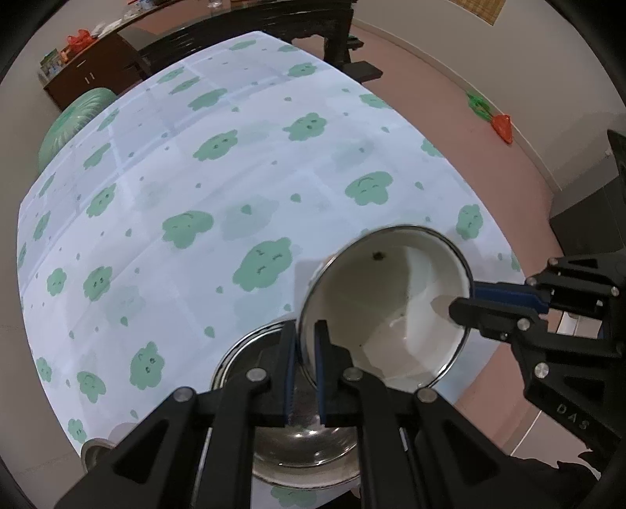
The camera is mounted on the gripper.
camera range to the spot at [423, 201] (cm): 28.1
the spot at [348, 316] distance from viewpoint (cm): 15.6
the spot at [423, 201] distance from the spot at [340, 167] (cm): 11.9
distance from the spot at [400, 157] to the spot at [350, 127] (cm): 8.4
camera depth of the spot at [400, 157] (cm): 29.4
estimated depth of the spot at [310, 165] (cm): 28.3
the spot at [350, 127] camera depth (cm): 30.1
